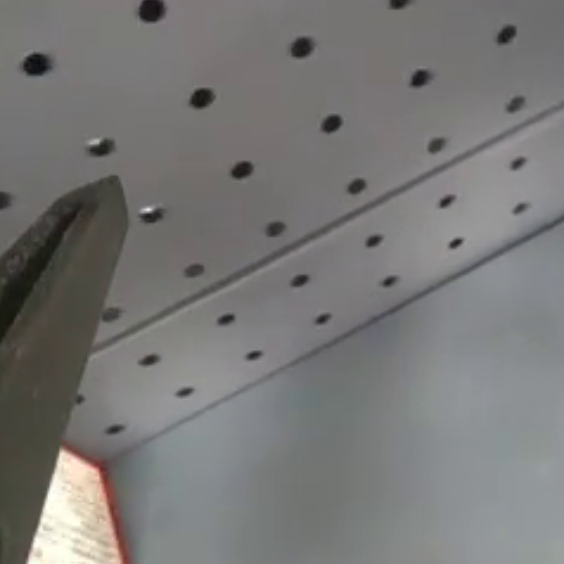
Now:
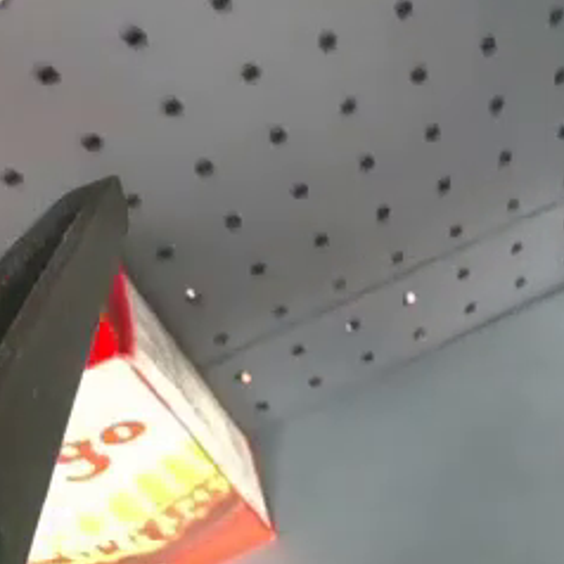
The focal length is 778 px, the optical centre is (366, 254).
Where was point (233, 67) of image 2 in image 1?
out of view
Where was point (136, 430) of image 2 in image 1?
out of view
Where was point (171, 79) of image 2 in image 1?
out of view
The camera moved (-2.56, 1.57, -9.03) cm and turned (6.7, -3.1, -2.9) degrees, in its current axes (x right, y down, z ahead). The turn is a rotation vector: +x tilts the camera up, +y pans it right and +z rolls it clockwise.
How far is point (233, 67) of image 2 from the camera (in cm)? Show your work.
In image 1: out of view, so can't triangulate
Depth ≈ 22.4 cm
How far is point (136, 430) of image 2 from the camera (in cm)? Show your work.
In image 1: out of view, so can't triangulate
Depth ≈ 23.1 cm
